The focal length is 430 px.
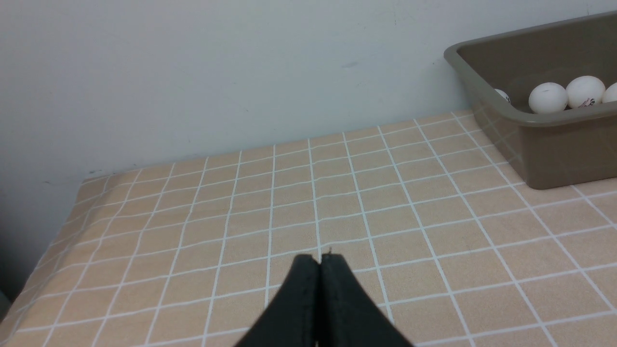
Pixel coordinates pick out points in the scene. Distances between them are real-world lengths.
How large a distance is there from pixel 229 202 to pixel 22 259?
45.9cm

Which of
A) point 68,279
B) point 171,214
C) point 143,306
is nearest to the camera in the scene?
point 143,306

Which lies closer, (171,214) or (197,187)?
(171,214)

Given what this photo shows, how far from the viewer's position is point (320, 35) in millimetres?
532

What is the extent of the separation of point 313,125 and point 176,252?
25.7cm

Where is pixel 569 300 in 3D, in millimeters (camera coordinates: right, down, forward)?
(179, 84, 303)

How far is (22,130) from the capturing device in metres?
0.596

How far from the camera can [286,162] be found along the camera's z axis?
0.551 meters

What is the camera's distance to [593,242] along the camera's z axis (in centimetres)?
34.1

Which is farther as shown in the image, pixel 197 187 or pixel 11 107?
pixel 11 107

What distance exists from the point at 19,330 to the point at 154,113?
30.2 centimetres

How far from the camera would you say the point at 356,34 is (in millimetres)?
532

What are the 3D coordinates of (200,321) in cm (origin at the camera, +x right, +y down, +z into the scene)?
(-8.9, 11.6, 35.4)

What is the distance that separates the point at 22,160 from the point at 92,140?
0.113m

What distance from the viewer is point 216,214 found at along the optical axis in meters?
0.482

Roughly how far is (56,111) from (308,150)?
0.339m

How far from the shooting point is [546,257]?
33.9cm

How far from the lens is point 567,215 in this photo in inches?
14.66

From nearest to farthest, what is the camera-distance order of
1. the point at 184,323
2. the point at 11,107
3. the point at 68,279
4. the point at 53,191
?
the point at 184,323 < the point at 68,279 < the point at 11,107 < the point at 53,191

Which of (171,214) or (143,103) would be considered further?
(143,103)

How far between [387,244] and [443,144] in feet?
0.594

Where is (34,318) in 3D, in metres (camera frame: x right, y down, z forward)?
(-0.250, 0.126, 0.397)

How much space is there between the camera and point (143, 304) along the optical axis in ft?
1.258
